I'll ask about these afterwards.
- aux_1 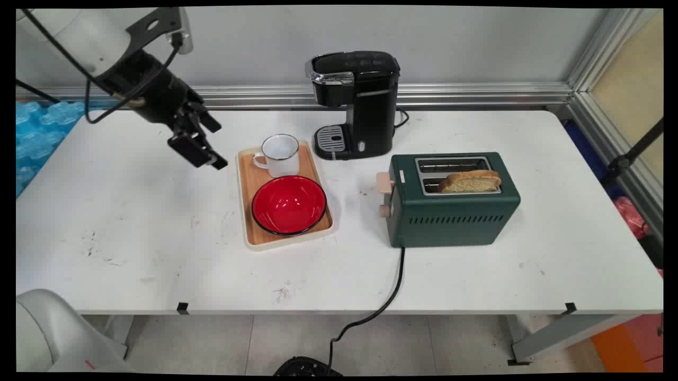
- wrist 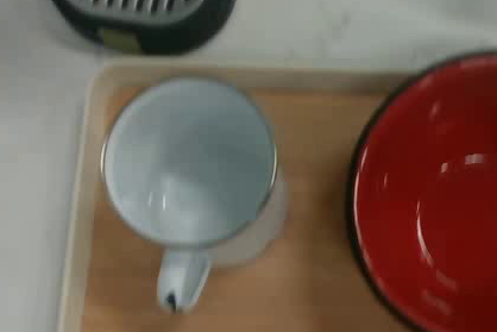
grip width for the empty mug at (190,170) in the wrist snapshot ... 8.3 centimeters
